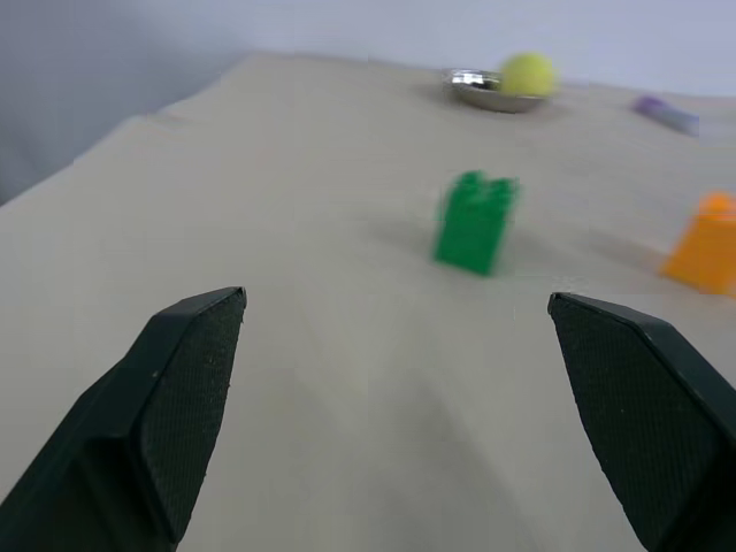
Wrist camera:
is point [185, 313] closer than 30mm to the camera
no
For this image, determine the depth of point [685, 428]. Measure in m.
0.06m
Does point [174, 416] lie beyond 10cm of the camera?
no
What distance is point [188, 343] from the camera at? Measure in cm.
7cm
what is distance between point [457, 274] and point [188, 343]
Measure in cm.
20cm
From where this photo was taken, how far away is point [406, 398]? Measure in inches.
7in
